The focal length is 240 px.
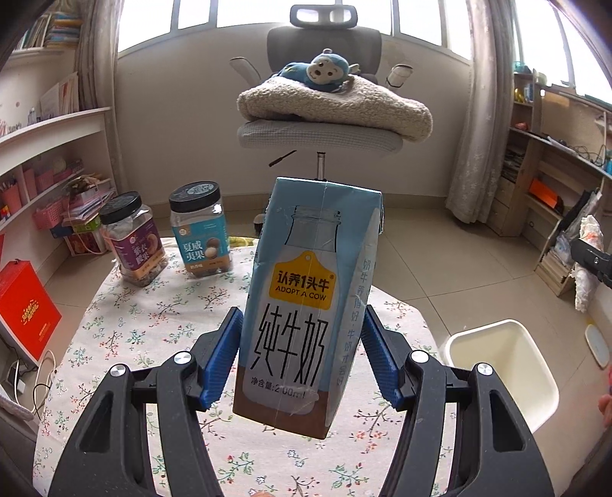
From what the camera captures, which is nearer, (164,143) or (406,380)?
(406,380)

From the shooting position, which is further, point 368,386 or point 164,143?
point 164,143

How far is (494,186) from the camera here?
3.373ft

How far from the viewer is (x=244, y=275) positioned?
16.16 inches

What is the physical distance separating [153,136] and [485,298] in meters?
1.732

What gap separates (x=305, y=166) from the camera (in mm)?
1204

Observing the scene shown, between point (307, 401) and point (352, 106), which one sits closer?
point (307, 401)

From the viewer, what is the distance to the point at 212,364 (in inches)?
2.92

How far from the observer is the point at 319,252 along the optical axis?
97mm

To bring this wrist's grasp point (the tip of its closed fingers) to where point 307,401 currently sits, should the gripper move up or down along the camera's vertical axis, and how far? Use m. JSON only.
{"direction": "down", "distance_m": 0.029}

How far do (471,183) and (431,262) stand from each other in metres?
0.588

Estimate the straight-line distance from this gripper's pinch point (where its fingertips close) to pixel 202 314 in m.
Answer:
0.269

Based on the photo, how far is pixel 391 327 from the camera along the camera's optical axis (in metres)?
0.327

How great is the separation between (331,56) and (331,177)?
2.555 feet

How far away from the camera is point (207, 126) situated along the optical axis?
1010 millimetres

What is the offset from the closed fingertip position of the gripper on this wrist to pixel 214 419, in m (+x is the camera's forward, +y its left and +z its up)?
(0.079, 0.100, -0.158)

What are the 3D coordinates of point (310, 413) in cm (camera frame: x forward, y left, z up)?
(8.5, -0.4, -6.9)

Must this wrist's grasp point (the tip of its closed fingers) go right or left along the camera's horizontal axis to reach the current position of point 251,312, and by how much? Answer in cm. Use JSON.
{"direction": "left", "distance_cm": 2.1}

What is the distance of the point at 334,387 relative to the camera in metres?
0.088

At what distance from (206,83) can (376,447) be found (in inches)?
54.29

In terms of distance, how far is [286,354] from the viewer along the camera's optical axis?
9.2 centimetres

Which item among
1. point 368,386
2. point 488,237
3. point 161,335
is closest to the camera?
point 368,386

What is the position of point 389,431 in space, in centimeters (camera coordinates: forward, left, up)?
(19.7, -10.0, -20.3)

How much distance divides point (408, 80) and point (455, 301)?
3.780 ft

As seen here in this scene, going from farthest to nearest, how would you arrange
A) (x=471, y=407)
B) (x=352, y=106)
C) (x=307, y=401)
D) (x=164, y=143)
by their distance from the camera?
(x=164, y=143) > (x=352, y=106) > (x=307, y=401) > (x=471, y=407)

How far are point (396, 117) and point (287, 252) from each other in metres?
0.589

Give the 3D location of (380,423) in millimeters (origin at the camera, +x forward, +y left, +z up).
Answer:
(208, -91, -195)
